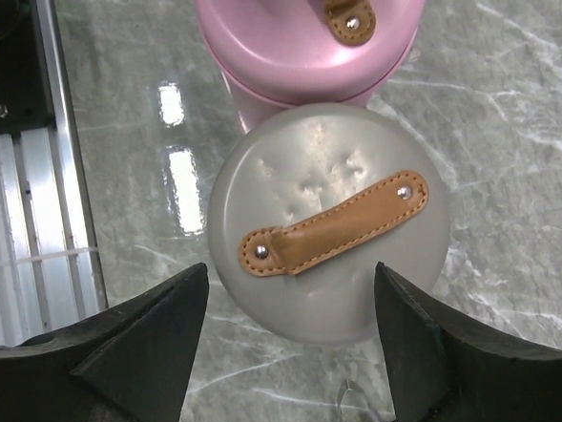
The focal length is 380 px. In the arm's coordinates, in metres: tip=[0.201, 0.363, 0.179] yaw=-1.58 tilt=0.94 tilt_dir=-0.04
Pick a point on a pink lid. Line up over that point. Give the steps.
Pink lid: at (277, 47)
Spot straight below the gripper: (288, 273)
Error right in the image ≈ -0.005 m
Error up in the image ≈ 0.095 m
Image right, in the arm's axes = (cos(yaw), sin(yaw)) = (cos(-1.58), sin(-1.58)) = (-0.009, -1.000)
Image up, in the arm's axes = (-sin(yaw), cos(yaw)) = (1.000, -0.009)
Move = error right · image right + error up · image up = -0.005 · (-0.009, -1.000) + 0.095 · (1.000, -0.009) = (0.095, 0.004) m
New position = tip + move = (0.201, 0.363) + (0.095, 0.004) = (0.296, 0.367) m
Length of the move = √(0.095² + 0.004²) = 0.095 m
Lined up before moving (within 0.02 m)? 0.095 ≥ 0.02, so no
